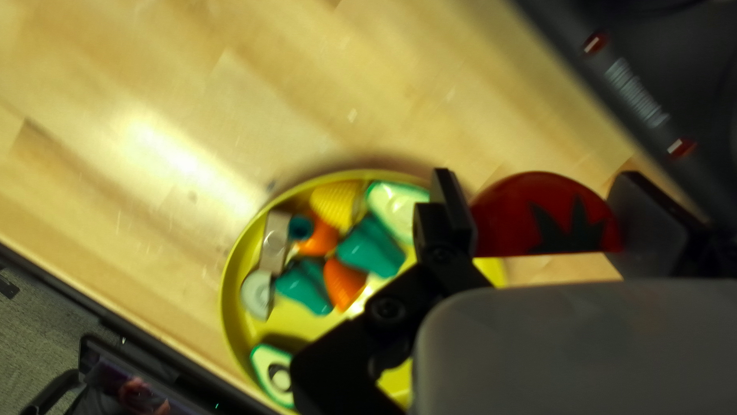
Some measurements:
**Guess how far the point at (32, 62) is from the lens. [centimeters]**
31.6

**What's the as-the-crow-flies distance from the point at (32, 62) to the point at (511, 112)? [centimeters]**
37.9

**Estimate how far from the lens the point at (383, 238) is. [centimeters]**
34.0

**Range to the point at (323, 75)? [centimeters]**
31.8

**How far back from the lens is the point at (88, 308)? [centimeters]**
38.6

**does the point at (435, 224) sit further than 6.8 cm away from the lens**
Yes

